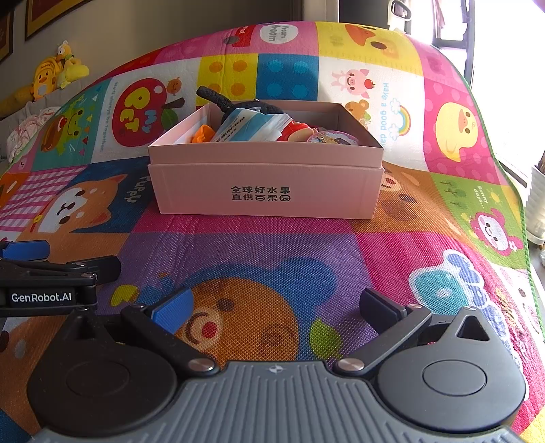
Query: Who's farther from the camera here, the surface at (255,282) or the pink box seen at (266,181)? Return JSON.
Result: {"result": "pink box seen at (266,181)"}
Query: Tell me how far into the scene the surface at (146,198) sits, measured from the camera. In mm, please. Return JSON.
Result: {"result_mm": 251}
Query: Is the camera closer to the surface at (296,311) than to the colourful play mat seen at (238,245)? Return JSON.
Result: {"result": true}
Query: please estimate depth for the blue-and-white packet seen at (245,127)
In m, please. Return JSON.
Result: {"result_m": 0.214}
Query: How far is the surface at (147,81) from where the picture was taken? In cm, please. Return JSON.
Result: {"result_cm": 35.6}
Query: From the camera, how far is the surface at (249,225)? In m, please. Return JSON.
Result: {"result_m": 0.213}
